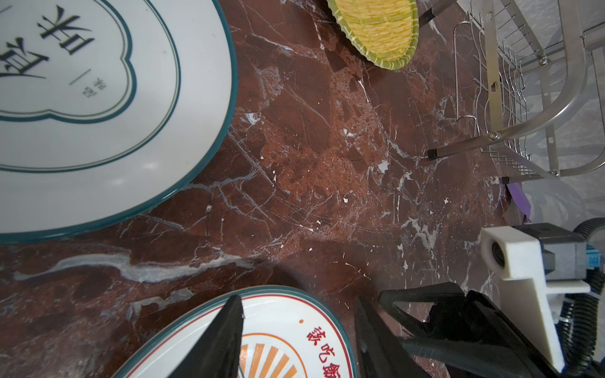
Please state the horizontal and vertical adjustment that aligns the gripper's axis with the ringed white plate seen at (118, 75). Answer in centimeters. Left 11.4 cm and up 8.7 cm.
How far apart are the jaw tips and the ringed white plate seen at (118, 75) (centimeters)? 16.9 cm.
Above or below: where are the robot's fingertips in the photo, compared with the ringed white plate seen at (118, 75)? Below.
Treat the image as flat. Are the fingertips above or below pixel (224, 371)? Above.
